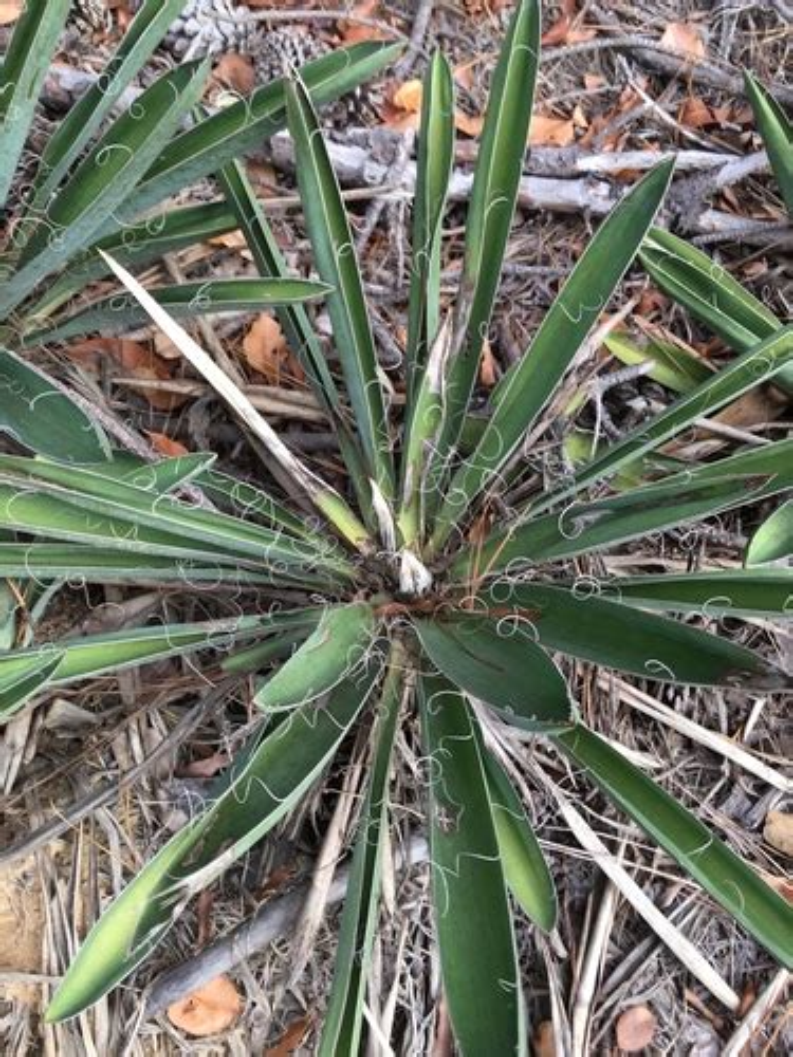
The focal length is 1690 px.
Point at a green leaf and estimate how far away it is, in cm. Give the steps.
Location: (341, 282)
Edge pixels: (294, 83), (388, 493)
Apparent size = sqrt((388 - 294)^2 + (493 - 83)^2) = 421 px
Actual size ≈ 32.4 cm
Depth = focal length * actual size / apparent size = 1690 * 32.4 / 421 = 130.1 cm
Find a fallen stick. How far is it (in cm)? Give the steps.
Location: (252, 937)
Edge pixels: (144, 1005), (423, 838)
Apparent size = sqrt((423 - 144)^2 + (1005 - 838)^2) = 325 px
Actual size ≈ 24.9 cm
Depth = focal length * actual size / apparent size = 1690 * 24.9 / 325 = 129.5 cm
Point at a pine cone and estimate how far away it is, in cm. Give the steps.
Location: (284, 51)
Edge pixels: (254, 62), (322, 41)
Apparent size = sqrt((322 - 254)^2 + (62 - 41)^2) = 71 px
Actual size ≈ 6.6 cm
Depth = focal length * actual size / apparent size = 1690 * 6.6 / 71 = 157.1 cm
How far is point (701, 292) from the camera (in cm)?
144.4
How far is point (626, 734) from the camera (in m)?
1.395
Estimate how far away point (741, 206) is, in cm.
159.2
